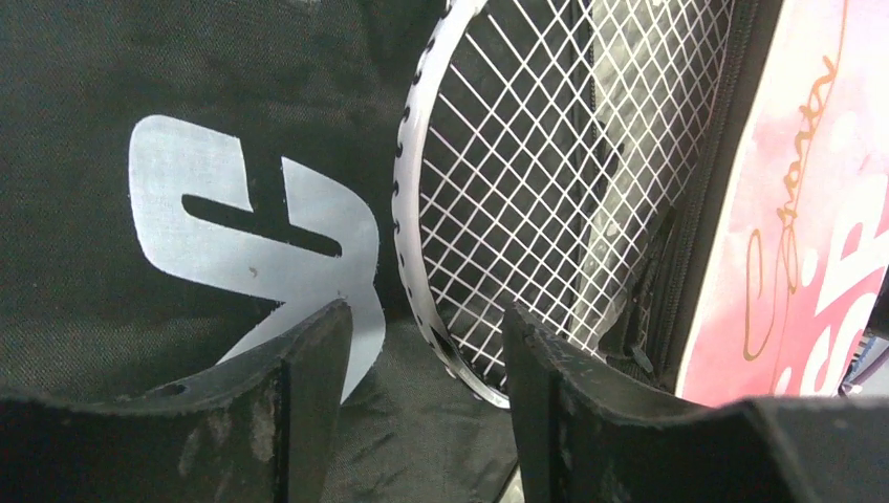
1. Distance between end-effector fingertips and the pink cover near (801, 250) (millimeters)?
188 mm
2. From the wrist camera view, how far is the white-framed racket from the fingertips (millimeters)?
94 mm
